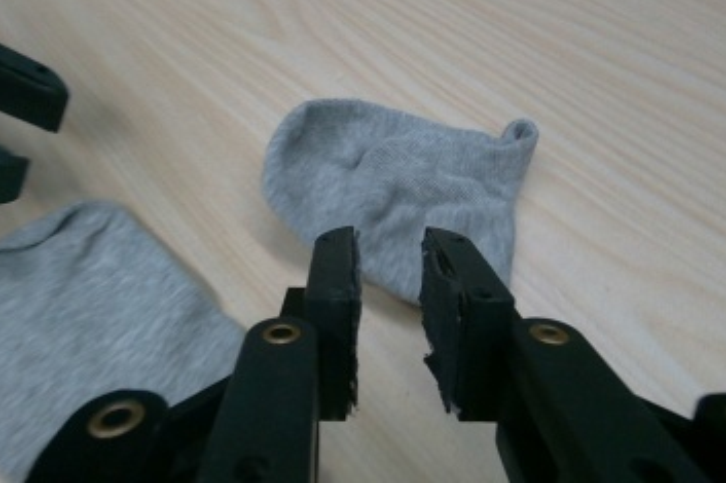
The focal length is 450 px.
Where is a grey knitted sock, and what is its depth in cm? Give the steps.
Location: (371, 169)
Endpoints: (264, 187), (513, 215)
Apparent size = √((513 − 264)² + (215 − 187)²) = 251 px
Real size ≈ 9.0 cm
Depth = focal length × real size ÷ apparent size = 450 × 9.0 ÷ 251 = 16.1 cm
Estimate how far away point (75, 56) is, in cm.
22.2
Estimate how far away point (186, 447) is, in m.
0.061
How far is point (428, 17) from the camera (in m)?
0.229
